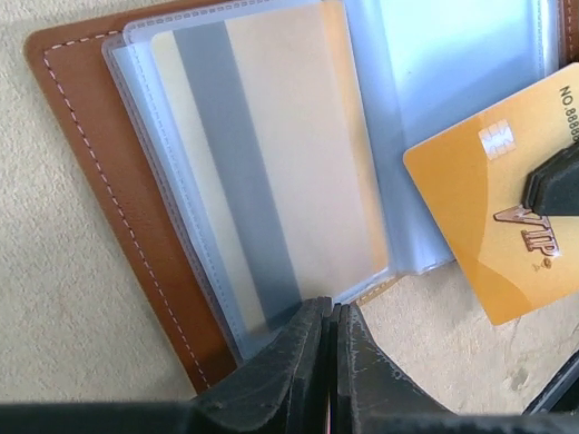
camera to the point at (117, 23) distance pls
Report lengths in mm. Tell me briefly. -> Close to 114 millimetres.
What depth does the camera see the point at (0, 105) at? Report lengths in mm. Answer in a sentence. -> It's 111 millimetres away.
Quick one: depth of the point at (223, 191)? Report lengths in mm. Answer in a sentence. -> I'd estimate 127 millimetres.
